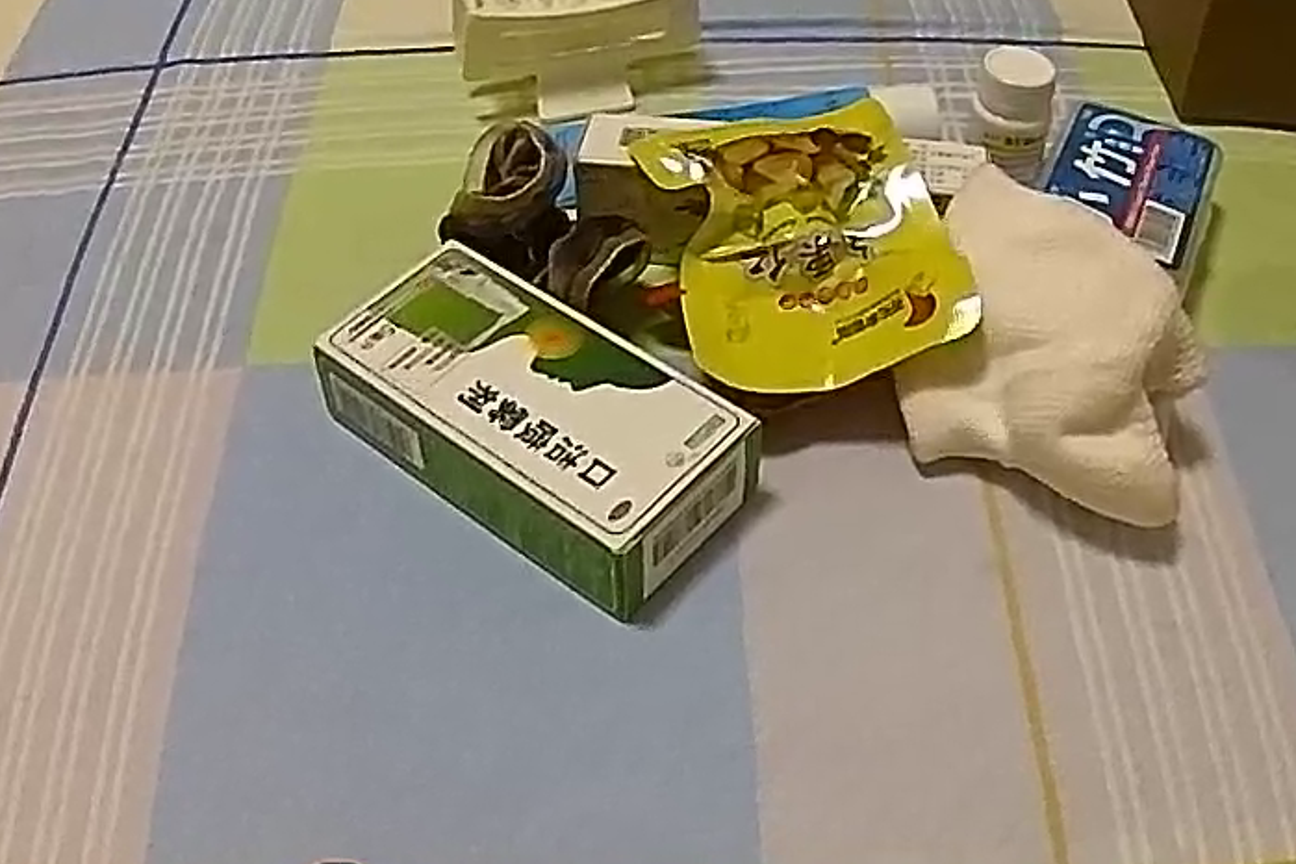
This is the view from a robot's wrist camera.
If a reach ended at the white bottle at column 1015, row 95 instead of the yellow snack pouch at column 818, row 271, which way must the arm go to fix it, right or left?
left
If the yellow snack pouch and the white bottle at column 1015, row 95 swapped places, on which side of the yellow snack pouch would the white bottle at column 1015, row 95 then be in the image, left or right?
left
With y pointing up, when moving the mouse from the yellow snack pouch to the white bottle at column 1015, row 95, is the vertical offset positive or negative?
positive
